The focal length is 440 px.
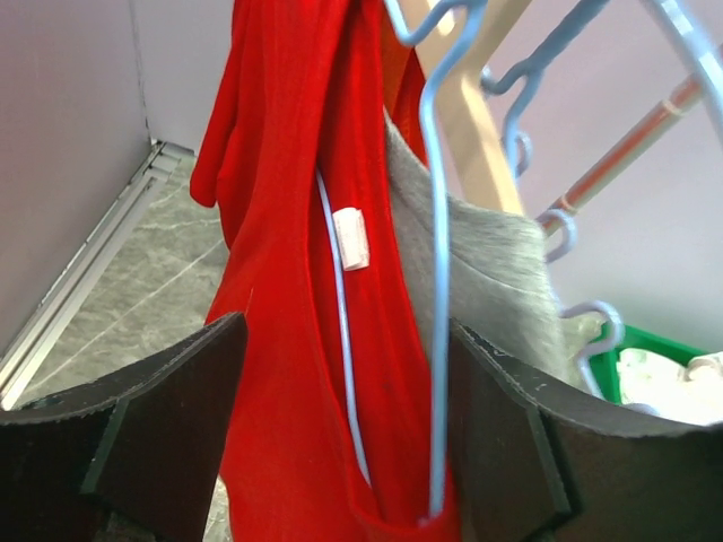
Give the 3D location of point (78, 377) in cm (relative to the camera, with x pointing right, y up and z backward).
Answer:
(-30.1, -11.1, -46.7)

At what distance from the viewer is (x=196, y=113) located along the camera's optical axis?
0.609 m

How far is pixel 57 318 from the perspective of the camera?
49.4cm

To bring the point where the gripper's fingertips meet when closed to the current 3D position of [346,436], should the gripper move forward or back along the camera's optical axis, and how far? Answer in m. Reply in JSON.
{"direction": "forward", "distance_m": 0.030}

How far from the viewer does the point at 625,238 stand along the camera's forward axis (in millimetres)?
600

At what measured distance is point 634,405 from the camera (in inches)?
22.11

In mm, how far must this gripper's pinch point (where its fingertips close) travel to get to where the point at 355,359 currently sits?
44

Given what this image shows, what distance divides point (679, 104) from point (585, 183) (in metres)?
0.099

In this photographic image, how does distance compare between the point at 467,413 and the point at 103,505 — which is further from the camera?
the point at 467,413

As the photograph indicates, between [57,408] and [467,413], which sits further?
[467,413]

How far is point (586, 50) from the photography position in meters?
0.432

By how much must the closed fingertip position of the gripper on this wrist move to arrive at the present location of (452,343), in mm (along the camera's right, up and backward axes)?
(32, -2, 24)

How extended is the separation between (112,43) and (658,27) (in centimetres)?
55.5

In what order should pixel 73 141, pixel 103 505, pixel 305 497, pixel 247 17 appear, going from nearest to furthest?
pixel 103 505 < pixel 305 497 < pixel 247 17 < pixel 73 141

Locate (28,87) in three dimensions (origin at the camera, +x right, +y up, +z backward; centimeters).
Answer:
(-29.4, 16.6, -38.8)

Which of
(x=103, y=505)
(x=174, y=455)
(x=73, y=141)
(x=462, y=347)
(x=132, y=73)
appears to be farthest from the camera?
(x=132, y=73)

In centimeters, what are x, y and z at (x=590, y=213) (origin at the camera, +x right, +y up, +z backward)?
(30.7, 8.0, -58.5)

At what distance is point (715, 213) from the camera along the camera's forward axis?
533 mm

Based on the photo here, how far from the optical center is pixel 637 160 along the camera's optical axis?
1.667ft

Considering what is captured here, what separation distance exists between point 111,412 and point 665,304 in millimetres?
794

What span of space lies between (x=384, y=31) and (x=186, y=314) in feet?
1.489

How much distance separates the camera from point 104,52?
18.70 inches

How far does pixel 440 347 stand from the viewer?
0.442ft

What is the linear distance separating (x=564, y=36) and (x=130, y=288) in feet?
1.761

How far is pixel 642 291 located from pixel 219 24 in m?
0.687

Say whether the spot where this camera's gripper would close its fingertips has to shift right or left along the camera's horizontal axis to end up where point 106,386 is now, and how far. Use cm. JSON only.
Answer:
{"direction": "left", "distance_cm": 4.3}
